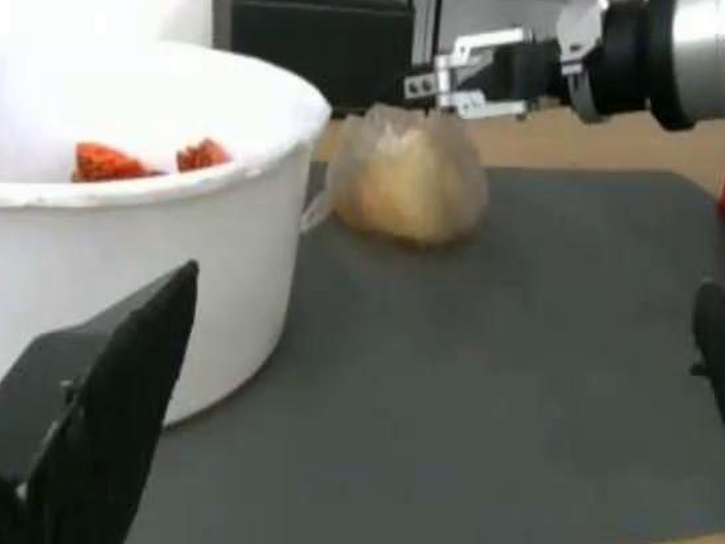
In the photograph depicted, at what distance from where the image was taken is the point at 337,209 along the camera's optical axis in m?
0.468

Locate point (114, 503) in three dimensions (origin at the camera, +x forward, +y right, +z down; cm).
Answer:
(9.7, -3.7, 2.6)

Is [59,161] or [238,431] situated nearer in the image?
[238,431]

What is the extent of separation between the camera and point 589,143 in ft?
2.380

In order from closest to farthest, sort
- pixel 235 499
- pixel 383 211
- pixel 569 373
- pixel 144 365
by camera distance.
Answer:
pixel 144 365, pixel 235 499, pixel 569 373, pixel 383 211

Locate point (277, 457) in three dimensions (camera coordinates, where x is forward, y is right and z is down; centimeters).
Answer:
(27.4, -3.5, 5.9)

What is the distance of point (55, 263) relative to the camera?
0.238m

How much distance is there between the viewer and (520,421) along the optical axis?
304mm

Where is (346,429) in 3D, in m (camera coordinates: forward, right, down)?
(0.291, -0.006, 0.053)

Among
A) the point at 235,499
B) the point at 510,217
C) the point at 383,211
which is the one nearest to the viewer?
the point at 235,499

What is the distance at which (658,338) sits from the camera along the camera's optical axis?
37.5 cm

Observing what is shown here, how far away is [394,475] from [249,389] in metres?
0.082

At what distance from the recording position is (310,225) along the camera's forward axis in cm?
46.9

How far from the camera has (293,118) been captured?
0.372 meters

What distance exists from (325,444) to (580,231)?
30.0 cm

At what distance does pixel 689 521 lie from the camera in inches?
10.41

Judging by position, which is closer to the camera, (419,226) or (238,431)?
(238,431)

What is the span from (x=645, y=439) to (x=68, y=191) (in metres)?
0.263

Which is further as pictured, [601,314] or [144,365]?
[601,314]

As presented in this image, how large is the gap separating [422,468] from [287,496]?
5.8 centimetres

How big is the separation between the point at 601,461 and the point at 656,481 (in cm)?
2.4

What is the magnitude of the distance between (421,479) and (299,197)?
0.381ft

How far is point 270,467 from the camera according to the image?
0.879 feet
